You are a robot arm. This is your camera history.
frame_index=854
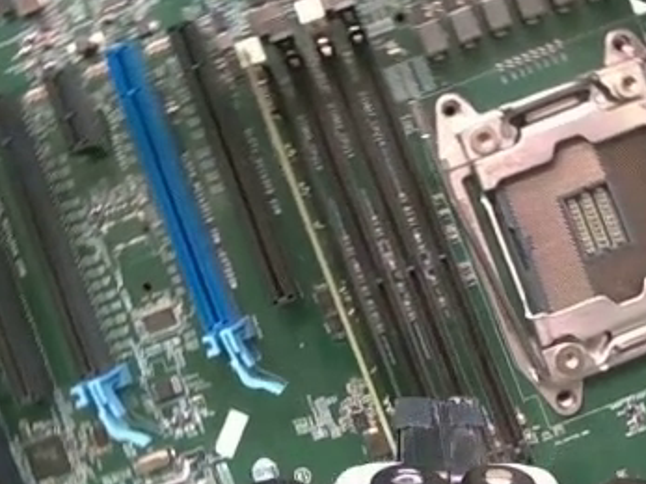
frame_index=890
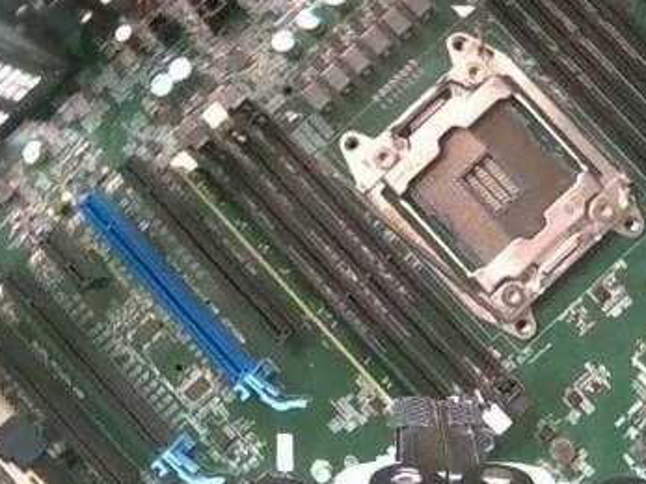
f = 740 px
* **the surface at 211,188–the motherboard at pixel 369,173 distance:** 59 mm
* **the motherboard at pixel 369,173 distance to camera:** 276 mm
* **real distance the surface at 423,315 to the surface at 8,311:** 160 mm
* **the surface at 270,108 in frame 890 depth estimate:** 283 mm
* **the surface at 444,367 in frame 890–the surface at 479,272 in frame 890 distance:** 38 mm
